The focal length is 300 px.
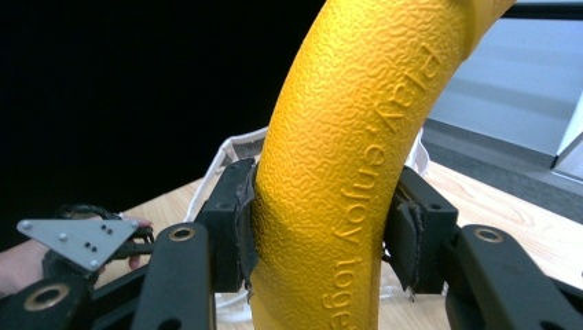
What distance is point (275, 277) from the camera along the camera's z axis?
83 millimetres

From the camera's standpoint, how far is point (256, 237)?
0.086 metres

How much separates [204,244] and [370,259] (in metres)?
0.044

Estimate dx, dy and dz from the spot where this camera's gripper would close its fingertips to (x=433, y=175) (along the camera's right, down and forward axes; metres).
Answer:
(0.240, 0.012, 0.406)

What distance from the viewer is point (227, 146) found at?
0.964 ft

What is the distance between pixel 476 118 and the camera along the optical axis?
5.189 feet

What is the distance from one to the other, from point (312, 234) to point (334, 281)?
14mm

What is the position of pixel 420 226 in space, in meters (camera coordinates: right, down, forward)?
(0.032, 0.015, 0.075)

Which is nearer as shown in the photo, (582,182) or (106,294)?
(106,294)

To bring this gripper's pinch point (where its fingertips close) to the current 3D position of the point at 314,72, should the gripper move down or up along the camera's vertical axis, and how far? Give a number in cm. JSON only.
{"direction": "up", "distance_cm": 2.9}

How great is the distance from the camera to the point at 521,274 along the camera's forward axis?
5.8cm

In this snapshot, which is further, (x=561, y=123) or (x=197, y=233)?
(x=561, y=123)

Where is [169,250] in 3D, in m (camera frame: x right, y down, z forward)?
(-0.026, 0.019, 0.065)

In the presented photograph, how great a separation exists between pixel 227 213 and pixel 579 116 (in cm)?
175.0

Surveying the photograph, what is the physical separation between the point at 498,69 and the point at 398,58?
171.5cm

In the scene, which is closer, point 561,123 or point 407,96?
point 407,96

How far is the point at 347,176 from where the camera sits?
0.238 feet

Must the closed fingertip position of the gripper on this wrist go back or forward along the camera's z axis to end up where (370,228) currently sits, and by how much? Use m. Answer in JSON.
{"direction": "back", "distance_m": 0.035}

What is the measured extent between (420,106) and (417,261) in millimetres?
39

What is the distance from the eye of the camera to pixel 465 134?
64.68 inches

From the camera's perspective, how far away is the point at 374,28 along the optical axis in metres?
0.066

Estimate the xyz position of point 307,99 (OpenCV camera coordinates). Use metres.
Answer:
(0.004, -0.016, 0.073)

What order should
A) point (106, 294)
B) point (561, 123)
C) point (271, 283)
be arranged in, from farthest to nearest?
point (561, 123) → point (271, 283) → point (106, 294)

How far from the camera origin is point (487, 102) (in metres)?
1.509

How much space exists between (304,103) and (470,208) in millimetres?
465

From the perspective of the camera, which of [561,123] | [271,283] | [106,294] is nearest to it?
[106,294]

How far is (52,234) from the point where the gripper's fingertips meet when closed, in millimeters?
255
